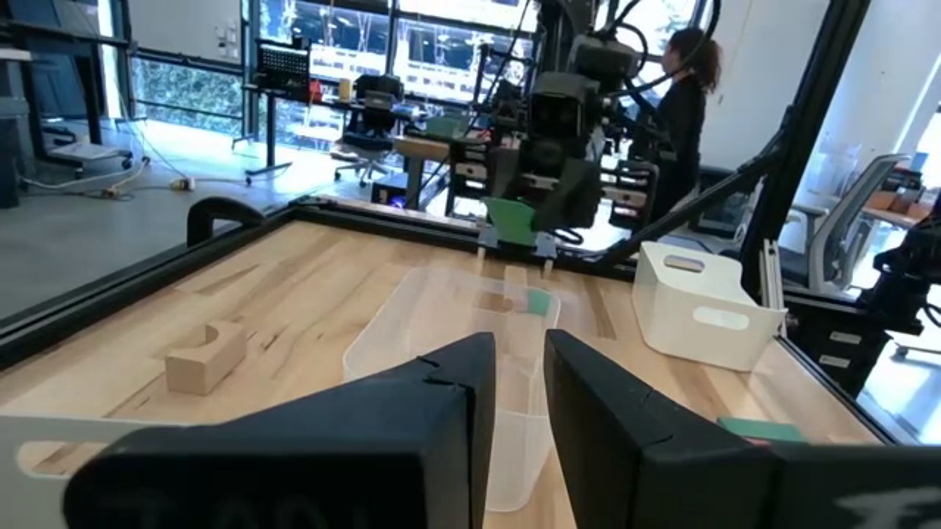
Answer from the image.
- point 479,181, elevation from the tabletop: 16.7 cm
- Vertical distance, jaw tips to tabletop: 19.5 cm
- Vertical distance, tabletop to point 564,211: 16.8 cm
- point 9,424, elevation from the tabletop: 8.2 cm
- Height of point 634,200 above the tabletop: 18.1 cm
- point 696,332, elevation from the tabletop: 3.8 cm
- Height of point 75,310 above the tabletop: 1.8 cm
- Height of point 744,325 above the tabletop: 5.9 cm
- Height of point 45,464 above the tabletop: 0.0 cm
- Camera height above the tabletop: 25.0 cm
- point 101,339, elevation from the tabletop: 0.0 cm
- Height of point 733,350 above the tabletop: 2.6 cm
